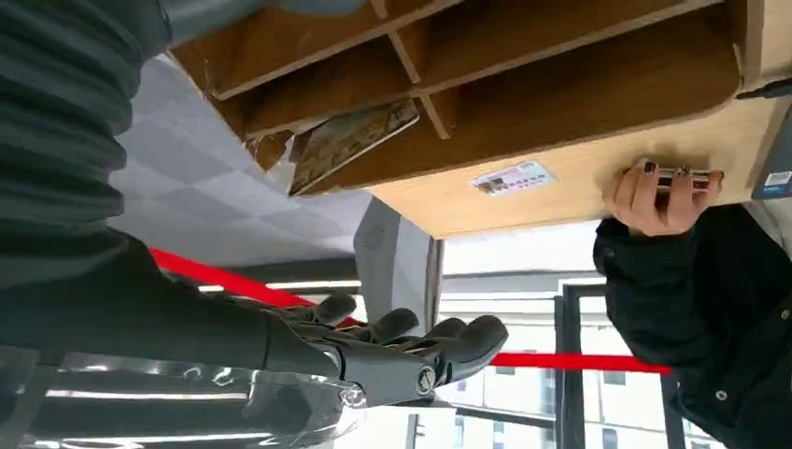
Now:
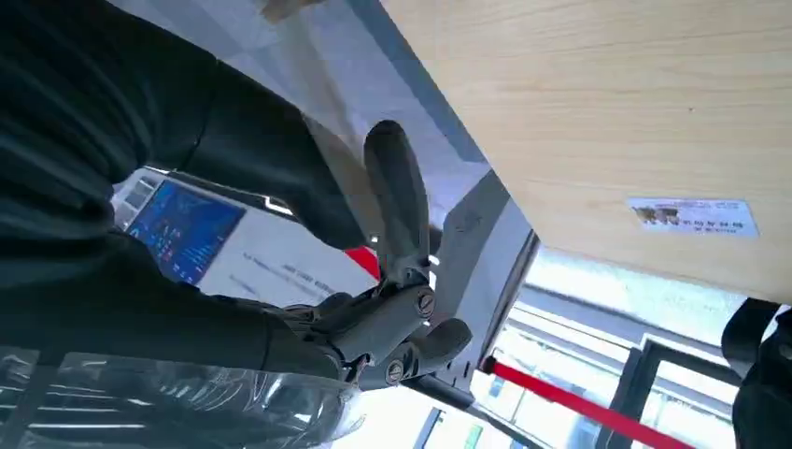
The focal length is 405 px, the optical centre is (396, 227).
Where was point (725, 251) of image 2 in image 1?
[544, 196]
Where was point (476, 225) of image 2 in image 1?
[383, 238]
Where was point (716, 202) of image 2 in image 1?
[520, 165]
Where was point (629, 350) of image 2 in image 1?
[552, 299]
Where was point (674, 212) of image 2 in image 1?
[501, 180]
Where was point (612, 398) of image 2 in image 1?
[554, 344]
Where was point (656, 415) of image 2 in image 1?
[593, 346]
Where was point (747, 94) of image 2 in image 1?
hidden
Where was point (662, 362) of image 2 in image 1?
[581, 299]
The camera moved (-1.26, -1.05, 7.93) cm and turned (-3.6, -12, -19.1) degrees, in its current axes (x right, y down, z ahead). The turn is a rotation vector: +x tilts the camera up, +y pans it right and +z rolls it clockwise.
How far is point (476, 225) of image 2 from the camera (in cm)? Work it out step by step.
In image 1: (383, 238)
Lens distortion: small
With the camera's turn undone = (383, 238) rotated by (3.6, 12, 19.1) degrees = (468, 222)
Parallax in x = 468 − 476 = -8 px, too small to triangulate
Depth ≈ 131.3 cm
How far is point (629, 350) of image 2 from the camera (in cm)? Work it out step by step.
In image 1: (552, 299)
Lens distortion: small
With the camera's turn undone = (552, 299) rotated by (3.6, 12, 19.1) degrees = (622, 345)
Parallax in x = 622 − 629 = -7 px, too small to triangulate
Depth ≈ 316.1 cm
